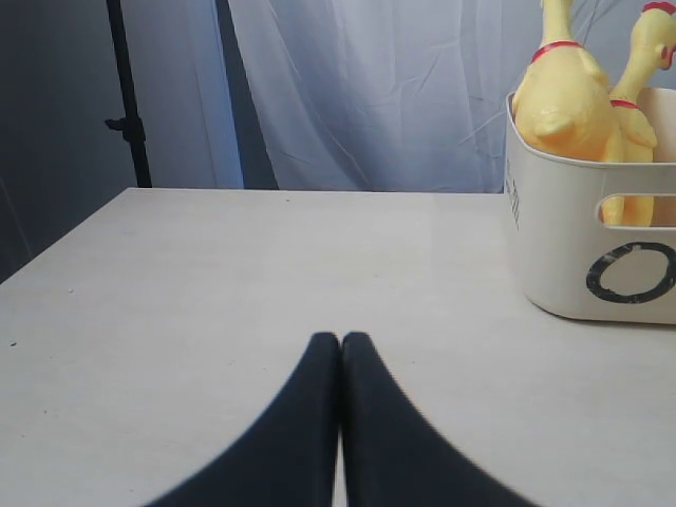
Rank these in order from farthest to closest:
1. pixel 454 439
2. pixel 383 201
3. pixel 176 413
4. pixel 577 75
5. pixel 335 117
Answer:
pixel 335 117
pixel 383 201
pixel 577 75
pixel 176 413
pixel 454 439

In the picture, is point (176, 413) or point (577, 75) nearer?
point (176, 413)

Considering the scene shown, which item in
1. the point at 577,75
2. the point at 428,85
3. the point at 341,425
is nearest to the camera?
the point at 341,425

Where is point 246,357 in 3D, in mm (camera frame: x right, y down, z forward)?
(-71, 101, 413)

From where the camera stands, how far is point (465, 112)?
2.533 ft

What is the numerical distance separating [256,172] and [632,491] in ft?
2.77

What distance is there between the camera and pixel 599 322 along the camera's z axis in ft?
1.42

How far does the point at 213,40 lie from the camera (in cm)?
94.4

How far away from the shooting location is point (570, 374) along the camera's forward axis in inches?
15.05

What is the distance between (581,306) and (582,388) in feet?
0.24

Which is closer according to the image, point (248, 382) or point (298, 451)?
point (298, 451)

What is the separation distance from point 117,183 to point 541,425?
879 millimetres

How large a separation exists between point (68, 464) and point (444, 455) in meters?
0.34

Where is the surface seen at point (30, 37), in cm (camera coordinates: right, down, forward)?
(-53.3, -33.5, 91.5)

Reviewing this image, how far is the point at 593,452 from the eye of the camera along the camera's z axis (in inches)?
12.77

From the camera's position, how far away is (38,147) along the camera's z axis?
1020mm

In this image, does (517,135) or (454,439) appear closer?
(454,439)

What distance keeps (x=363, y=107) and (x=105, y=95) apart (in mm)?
461

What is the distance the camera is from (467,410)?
35.7 centimetres

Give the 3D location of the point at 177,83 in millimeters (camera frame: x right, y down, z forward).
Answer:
(-306, -282, 1013)

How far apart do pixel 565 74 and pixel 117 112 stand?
75.8cm

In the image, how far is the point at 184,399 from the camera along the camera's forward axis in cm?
37.7

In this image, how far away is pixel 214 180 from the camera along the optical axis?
1110 millimetres
